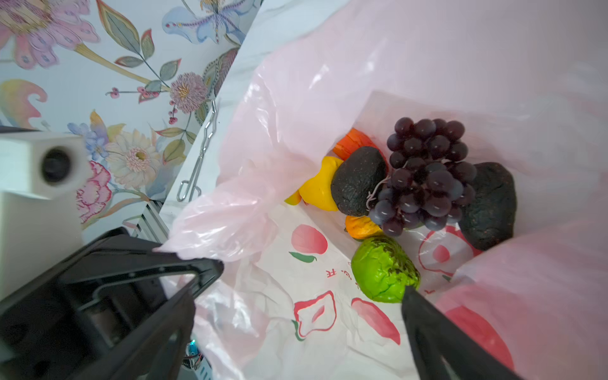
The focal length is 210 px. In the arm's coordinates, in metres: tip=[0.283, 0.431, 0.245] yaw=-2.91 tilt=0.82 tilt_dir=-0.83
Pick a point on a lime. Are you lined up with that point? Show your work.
Lime: pixel (383, 269)
Spot straight below the gripper: (366, 263)
Error right in the image ≈ 0.018 m
Error up in the image ≈ -0.004 m
Image right, in the arm's axes = (cos(yaw), sin(yaw)) = (cos(-2.91), sin(-2.91)) = (-0.973, -0.230)
Image up, in the arm's axes = (-sin(yaw), cos(yaw)) = (0.230, -0.973)
Move = error right * image right + error up * image up = 0.018 * (-0.973, -0.230) + (-0.004) * (0.230, -0.973) = (-0.018, 0.000) m
Goal = tip + move = (0.283, 0.431) + (-0.018, 0.000) = (0.265, 0.431) m
Length of the move = sqrt((-0.018)^2 + 0.000^2) = 0.018 m
Lined up (within 0.02 m)? 0.018 < 0.02, so yes
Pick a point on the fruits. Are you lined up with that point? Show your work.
Fruits: pixel (411, 197)
Spot straight below the gripper: (366, 263)
Error right in the image ≈ 0.051 m
Error up in the image ≈ 0.060 m
Image right, in the arm's axes = (cos(yaw), sin(yaw)) = (cos(-2.91), sin(-2.91)) = (-0.973, -0.230)
Image up, in the arm's axes = (-sin(yaw), cos(yaw)) = (0.230, -0.973)
Move = error right * image right + error up * image up = 0.051 * (-0.973, -0.230) + 0.060 * (0.230, -0.973) = (-0.036, -0.070) m
Goal = tip + move = (0.283, 0.431) + (-0.036, -0.070) = (0.247, 0.361) m
Length of the move = sqrt((-0.036)^2 + (-0.070)^2) = 0.079 m
Lined up (within 0.02 m)? 0.079 >= 0.02, so no
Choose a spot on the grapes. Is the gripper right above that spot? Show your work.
Grapes: pixel (424, 174)
Spot straight below the gripper: (366, 263)
Error right in the image ≈ 0.063 m
Error up in the image ≈ 0.079 m
Image right, in the arm's axes = (cos(yaw), sin(yaw)) = (cos(-2.91), sin(-2.91)) = (-0.973, -0.230)
Image up, in the arm's axes = (-sin(yaw), cos(yaw)) = (0.230, -0.973)
Move = error right * image right + error up * image up = 0.063 * (-0.973, -0.230) + 0.079 * (0.230, -0.973) = (-0.043, -0.091) m
Goal = tip + move = (0.283, 0.431) + (-0.043, -0.091) = (0.240, 0.340) m
Length of the move = sqrt((-0.043)^2 + (-0.091)^2) = 0.101 m
Lined up (within 0.02 m)? 0.101 >= 0.02, so no
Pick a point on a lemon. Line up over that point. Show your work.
Lemon: pixel (319, 189)
Spot straight below the gripper: (366, 263)
Error right in the image ≈ -0.052 m
Error up in the image ≈ 0.083 m
Image right, in the arm's axes = (cos(yaw), sin(yaw)) = (cos(-2.91), sin(-2.91)) = (-0.973, -0.230)
Image up, in the arm's axes = (-sin(yaw), cos(yaw)) = (0.230, -0.973)
Move = error right * image right + error up * image up = -0.052 * (-0.973, -0.230) + 0.083 * (0.230, -0.973) = (0.070, -0.069) m
Goal = tip + move = (0.283, 0.431) + (0.070, -0.069) = (0.353, 0.362) m
Length of the move = sqrt(0.070^2 + (-0.069)^2) = 0.098 m
Lined up to begin with (within 0.02 m)? 0.098 >= 0.02, so no
